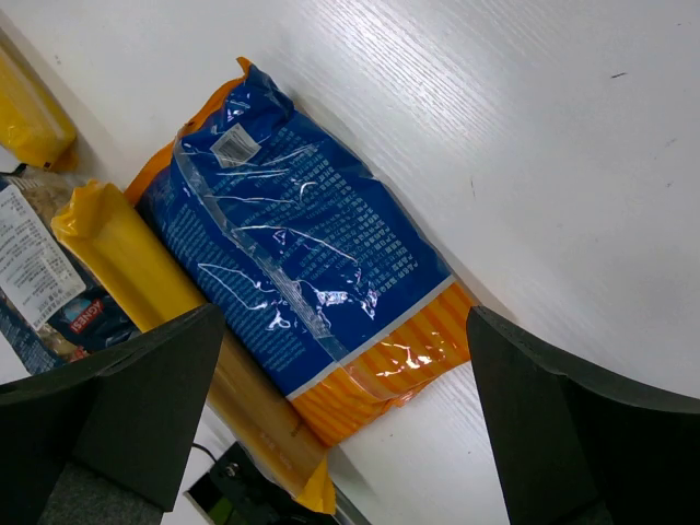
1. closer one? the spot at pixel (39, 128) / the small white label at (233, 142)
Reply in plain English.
The nearer one is the small white label at (233, 142).
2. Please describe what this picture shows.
The picture shows a blue and orange plastic package lying between two dark gripper fingers, with yellow packages and a labelled bag to its left.
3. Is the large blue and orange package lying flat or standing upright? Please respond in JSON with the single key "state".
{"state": "lying flat"}
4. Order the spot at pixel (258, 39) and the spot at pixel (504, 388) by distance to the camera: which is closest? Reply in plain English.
Looks like the spot at pixel (504, 388).
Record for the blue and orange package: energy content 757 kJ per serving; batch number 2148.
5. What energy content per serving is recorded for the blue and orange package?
The recorded energy content is 757 kJ per serving.
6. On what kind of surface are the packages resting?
A white, lightly textured surface
